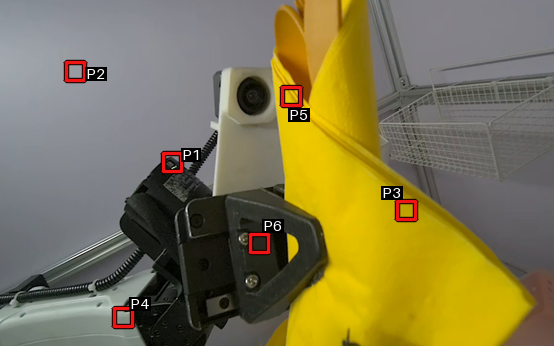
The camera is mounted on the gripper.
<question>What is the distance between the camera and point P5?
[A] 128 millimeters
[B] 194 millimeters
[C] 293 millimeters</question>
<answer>A</answer>
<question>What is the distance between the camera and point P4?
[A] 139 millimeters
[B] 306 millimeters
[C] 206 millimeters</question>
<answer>B</answer>
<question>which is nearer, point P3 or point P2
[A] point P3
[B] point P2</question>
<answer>A</answer>
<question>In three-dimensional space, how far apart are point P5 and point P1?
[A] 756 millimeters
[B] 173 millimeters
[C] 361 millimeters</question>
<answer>B</answer>
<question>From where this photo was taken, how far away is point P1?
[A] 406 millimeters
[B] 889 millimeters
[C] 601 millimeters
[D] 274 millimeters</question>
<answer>D</answer>
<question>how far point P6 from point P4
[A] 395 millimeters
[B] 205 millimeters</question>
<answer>B</answer>
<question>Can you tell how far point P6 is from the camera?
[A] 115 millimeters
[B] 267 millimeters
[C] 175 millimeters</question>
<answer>C</answer>
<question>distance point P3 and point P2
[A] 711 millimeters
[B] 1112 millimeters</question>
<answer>A</answer>
